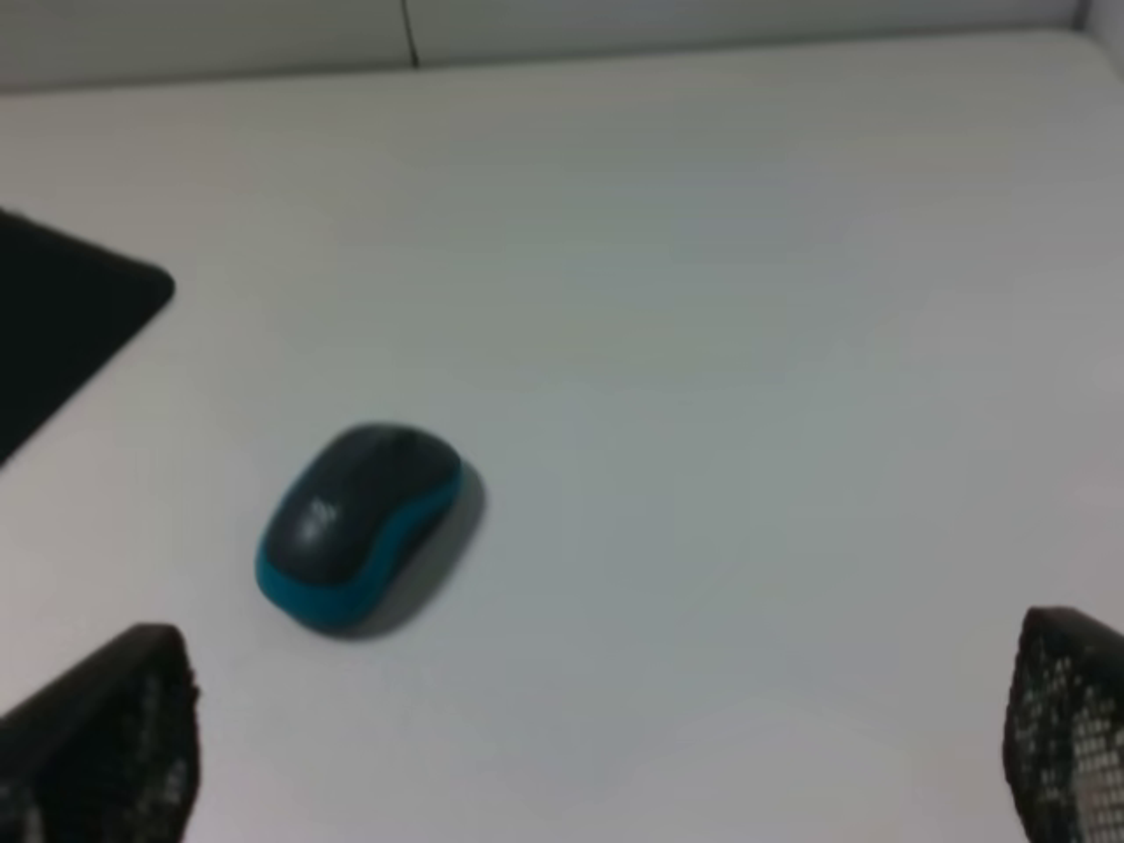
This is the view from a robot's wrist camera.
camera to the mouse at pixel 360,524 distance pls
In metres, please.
Maybe 0.402 metres.
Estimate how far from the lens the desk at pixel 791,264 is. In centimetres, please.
Depth: 55.6 centimetres.
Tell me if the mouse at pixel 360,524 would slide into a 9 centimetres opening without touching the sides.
Yes.
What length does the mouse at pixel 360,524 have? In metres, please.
Roughly 0.092 metres at its longest.
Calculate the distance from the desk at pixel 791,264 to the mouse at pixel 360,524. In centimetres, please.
27.9 centimetres
